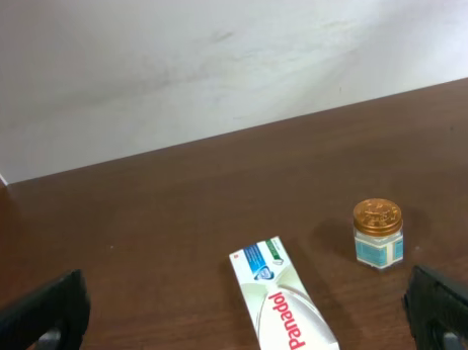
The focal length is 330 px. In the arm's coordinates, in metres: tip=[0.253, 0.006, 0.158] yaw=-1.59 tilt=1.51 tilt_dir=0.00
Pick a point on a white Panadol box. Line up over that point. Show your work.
White Panadol box: at (291, 326)
Where the gripper would land: below the picture
Gap right in the picture ≈ -0.003 m
Gap up in the picture ≈ 0.082 m
Picture right, in the arm's axes = (cos(yaw), sin(yaw)) = (cos(-1.59), sin(-1.59)) = (-0.019, -1.000)
Picture up, in the arm's axes = (-sin(yaw), cos(yaw)) = (1.000, -0.019)
Move = gap right × picture right + gap up × picture up = -0.003 × (-0.019, -1.000) + 0.082 × (1.000, -0.019) = (0.082, 0.001) m
New position = tip + move = (0.253, 0.006) + (0.082, 0.001) = (0.335, 0.007) m
Length of the move = √(0.082² + 0.001²) = 0.082 m
Lined up already (within 0.02 m)? 0.082 ≥ 0.02, so no
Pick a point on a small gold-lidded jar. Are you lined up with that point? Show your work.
Small gold-lidded jar: at (376, 212)
Where the gripper would land: below the picture
Gap right in the picture ≈ 0.082 m
Gap up in the picture ≈ 0.158 m
Picture right, in the arm's axes = (cos(yaw), sin(yaw)) = (cos(-1.59), sin(-1.59)) = (-0.019, -1.000)
Picture up, in the arm's axes = (-sin(yaw), cos(yaw)) = (1.000, -0.019)
Move = gap right × picture right + gap up × picture up = 0.082 × (-0.019, -1.000) + 0.158 × (1.000, -0.019) = (0.156, -0.085) m
New position = tip + move = (0.253, 0.006) + (0.156, -0.085) = (0.409, -0.079) m
Length of the move = √(0.156² + (-0.085)²) = 0.178 m
Lined up (within 0.02 m)? 0.178 ≥ 0.02, so no
